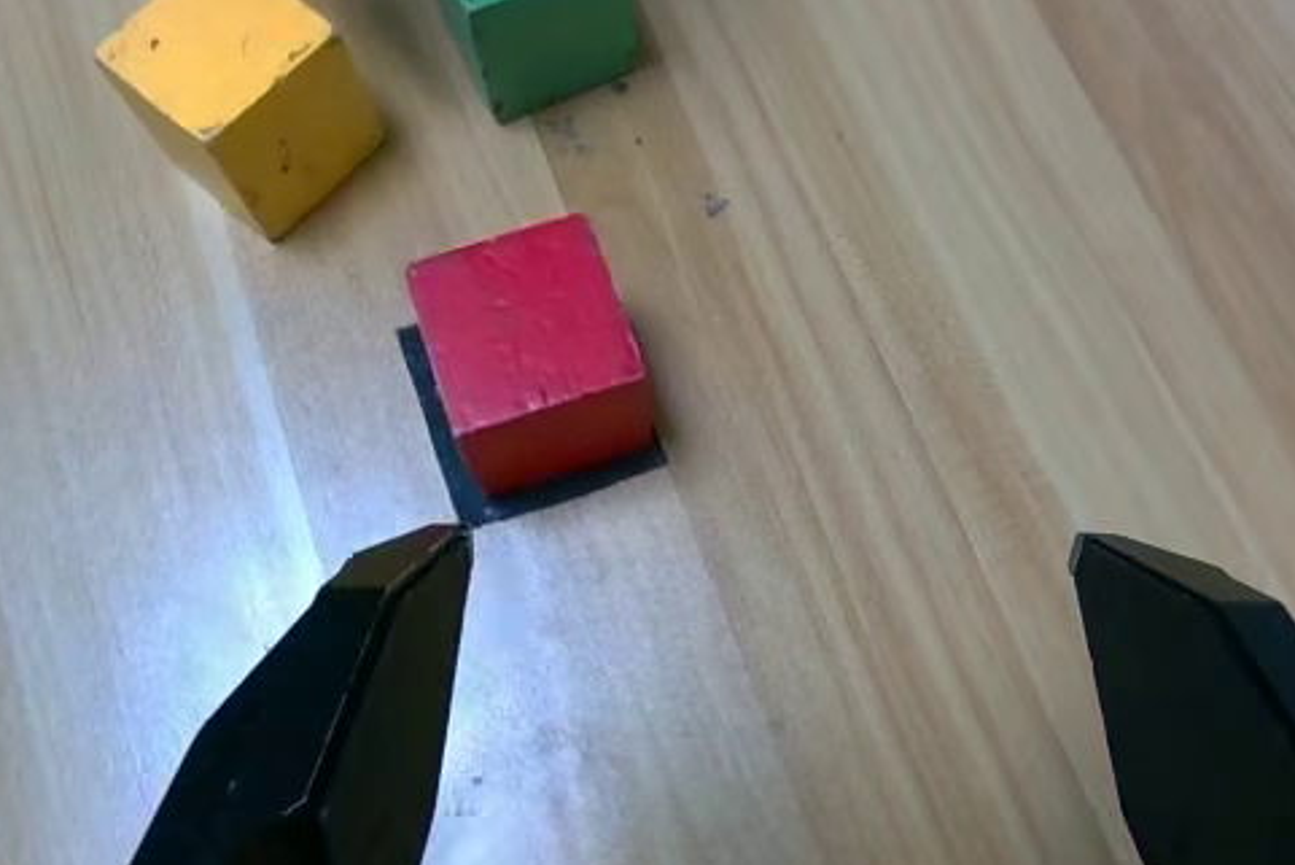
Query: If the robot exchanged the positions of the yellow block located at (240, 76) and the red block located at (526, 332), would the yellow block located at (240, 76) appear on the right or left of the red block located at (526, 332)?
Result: right
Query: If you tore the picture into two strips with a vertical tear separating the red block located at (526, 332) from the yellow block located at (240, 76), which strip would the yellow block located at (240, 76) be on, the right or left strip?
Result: left
